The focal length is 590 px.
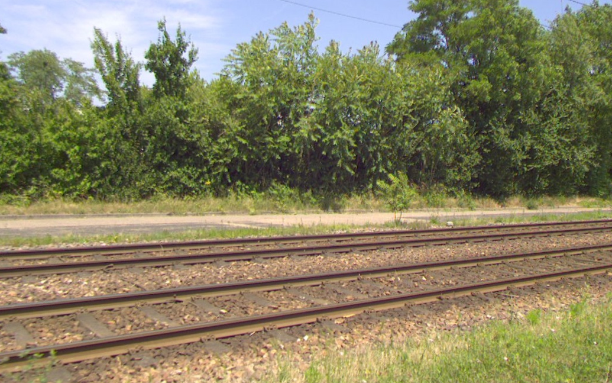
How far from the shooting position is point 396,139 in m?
24.5

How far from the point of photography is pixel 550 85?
29860mm

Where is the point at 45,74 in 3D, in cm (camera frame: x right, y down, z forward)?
(-3339, -1447, 7523)

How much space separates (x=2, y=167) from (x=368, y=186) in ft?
44.4

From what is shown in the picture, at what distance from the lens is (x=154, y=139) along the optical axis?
60.4ft

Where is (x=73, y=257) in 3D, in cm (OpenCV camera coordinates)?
(-364, 99, 922)

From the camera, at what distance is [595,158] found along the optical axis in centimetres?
3586

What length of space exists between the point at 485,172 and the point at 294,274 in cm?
2329

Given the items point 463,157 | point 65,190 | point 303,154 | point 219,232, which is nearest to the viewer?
point 219,232

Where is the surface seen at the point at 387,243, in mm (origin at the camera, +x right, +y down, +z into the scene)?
(1597, 974, 11508)

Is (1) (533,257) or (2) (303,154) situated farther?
(2) (303,154)

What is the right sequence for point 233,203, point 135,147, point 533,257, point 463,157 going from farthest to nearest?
point 463,157
point 233,203
point 135,147
point 533,257

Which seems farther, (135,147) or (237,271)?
(135,147)

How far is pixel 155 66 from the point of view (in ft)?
61.7

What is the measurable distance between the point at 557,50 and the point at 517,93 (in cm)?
770

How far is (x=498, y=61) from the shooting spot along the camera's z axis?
27249 mm

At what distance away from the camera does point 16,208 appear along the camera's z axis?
15557mm

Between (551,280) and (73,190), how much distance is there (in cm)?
1369

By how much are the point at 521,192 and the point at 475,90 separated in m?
7.60

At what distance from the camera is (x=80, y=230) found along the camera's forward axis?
42.0 ft

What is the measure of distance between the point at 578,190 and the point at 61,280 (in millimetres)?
33809

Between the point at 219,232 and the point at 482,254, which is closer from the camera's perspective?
the point at 482,254

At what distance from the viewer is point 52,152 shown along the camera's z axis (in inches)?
671
